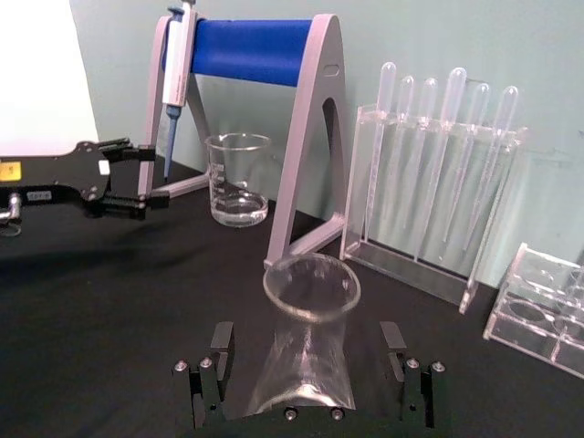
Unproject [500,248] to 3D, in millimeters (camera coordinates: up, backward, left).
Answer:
(-33, -398, -235)

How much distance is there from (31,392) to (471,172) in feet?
1.464

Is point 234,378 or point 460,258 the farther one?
point 460,258

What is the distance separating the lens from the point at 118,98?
85.9cm

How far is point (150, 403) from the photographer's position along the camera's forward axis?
10.39 inches

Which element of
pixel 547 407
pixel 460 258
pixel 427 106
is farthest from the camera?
pixel 460 258

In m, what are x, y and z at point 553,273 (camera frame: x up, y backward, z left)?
(-0.054, -0.358, -0.265)

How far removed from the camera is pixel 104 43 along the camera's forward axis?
81.2cm

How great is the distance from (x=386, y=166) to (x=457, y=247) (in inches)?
5.06

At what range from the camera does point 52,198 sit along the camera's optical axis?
325mm

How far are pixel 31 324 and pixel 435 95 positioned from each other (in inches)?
17.18

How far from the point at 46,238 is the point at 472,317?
0.523 m

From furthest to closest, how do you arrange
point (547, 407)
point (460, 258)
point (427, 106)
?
point (460, 258), point (427, 106), point (547, 407)

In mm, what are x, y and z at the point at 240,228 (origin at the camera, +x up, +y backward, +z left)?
(-13, -511, 70)

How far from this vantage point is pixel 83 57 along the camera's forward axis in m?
0.901

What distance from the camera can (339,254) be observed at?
45.1 centimetres

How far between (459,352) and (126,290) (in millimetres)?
336

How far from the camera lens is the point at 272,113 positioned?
559 millimetres

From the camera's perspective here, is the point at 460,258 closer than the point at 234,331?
No

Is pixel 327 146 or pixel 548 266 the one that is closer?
pixel 548 266

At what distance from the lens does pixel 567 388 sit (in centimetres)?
29.3

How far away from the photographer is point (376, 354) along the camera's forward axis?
0.318 m

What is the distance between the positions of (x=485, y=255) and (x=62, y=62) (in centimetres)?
101.4
